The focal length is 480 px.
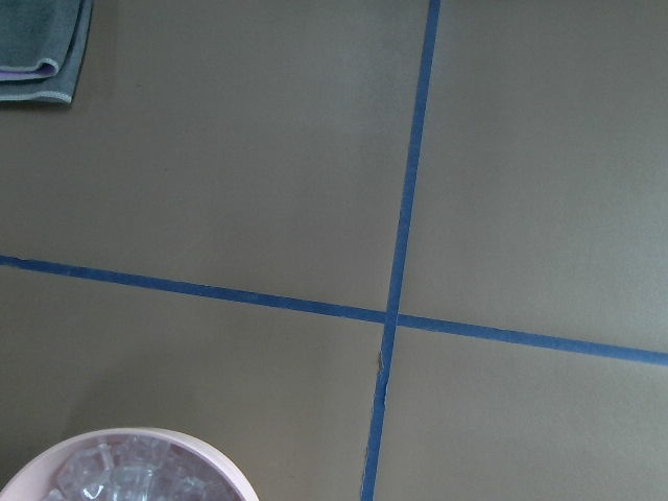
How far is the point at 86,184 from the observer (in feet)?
1.448

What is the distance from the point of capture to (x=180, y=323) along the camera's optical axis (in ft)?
1.375

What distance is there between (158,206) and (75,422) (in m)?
0.199

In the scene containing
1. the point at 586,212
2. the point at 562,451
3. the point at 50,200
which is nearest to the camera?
the point at 562,451

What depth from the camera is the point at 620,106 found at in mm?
424

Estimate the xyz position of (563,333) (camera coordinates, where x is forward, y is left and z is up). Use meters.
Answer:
(0.401, -0.189, -0.070)

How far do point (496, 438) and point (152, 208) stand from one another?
0.354 m

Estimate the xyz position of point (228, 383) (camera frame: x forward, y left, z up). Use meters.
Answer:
(0.409, 0.091, -0.114)

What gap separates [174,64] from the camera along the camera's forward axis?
45.3 cm

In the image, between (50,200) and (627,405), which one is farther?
(50,200)

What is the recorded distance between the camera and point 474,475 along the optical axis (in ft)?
1.275

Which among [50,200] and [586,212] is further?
[50,200]

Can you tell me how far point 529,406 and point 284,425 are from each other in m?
0.202

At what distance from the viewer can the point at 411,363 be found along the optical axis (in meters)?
0.404

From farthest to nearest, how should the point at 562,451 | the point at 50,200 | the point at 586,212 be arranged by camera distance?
1. the point at 50,200
2. the point at 586,212
3. the point at 562,451

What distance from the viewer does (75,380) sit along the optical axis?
41.7 centimetres

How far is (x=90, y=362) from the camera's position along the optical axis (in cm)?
41.8

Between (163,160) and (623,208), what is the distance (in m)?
0.407

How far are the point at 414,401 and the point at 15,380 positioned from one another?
34.6cm

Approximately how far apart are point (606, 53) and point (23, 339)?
57.8 cm

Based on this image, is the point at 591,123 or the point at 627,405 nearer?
the point at 627,405

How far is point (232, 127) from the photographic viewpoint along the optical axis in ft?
1.448

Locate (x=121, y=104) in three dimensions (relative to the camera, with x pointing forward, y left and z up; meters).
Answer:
(0.451, 0.200, 0.135)
